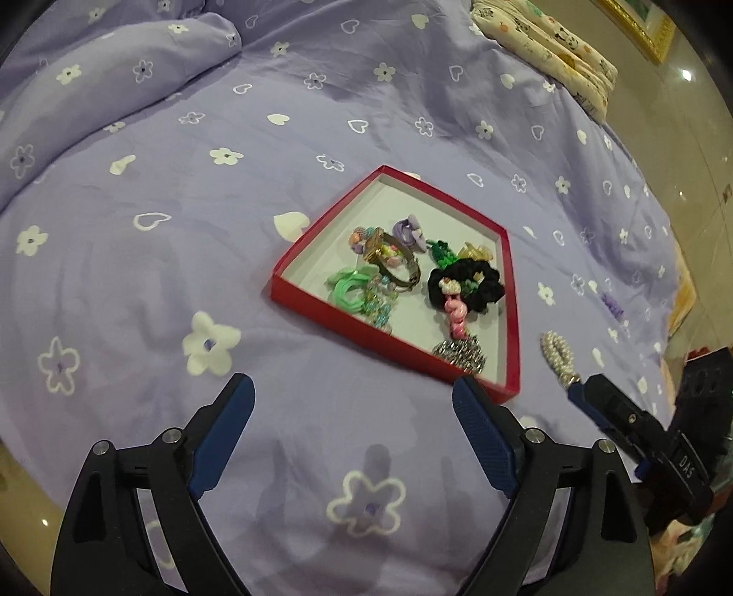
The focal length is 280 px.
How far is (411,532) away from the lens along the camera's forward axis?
119 mm

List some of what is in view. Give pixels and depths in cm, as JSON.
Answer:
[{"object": "bedspread", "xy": [321, 115], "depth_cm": 42.5}, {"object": "red tray", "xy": [513, 321], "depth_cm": 25.0}]

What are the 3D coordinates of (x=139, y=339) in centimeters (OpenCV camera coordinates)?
(-14.9, 2.6, 15.5)

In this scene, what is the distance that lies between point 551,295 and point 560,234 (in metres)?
0.26

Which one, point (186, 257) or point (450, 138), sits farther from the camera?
point (450, 138)

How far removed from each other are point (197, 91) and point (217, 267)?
1.502 feet

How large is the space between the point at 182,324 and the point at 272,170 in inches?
8.91

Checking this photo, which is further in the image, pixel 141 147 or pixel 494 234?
pixel 494 234

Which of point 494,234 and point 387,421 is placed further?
point 494,234

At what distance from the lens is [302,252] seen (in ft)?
0.79

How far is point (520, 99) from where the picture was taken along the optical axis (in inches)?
17.02

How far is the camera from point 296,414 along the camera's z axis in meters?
0.15

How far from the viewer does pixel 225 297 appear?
0.19 metres

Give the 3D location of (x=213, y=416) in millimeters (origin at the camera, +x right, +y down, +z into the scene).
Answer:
(-45, 37, 78)

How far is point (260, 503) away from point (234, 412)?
74 millimetres

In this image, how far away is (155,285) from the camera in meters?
0.17

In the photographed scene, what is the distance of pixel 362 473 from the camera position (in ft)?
0.43

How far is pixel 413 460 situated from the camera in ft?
0.48
